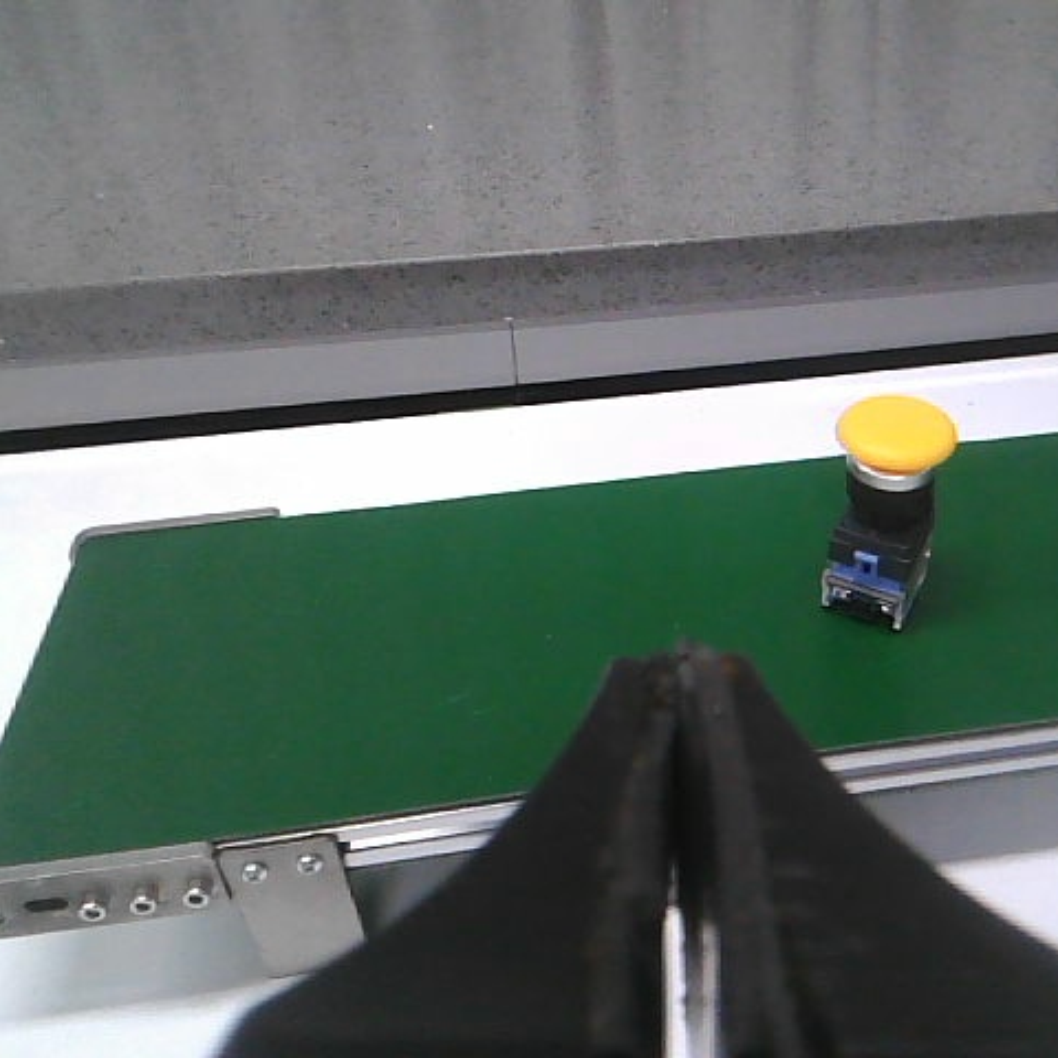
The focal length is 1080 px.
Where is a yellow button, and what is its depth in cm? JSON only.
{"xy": [895, 435], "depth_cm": 34.3}
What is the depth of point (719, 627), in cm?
38.1
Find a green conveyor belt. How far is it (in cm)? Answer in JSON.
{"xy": [243, 677], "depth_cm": 36.7}
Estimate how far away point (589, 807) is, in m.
0.084
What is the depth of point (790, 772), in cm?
8.9
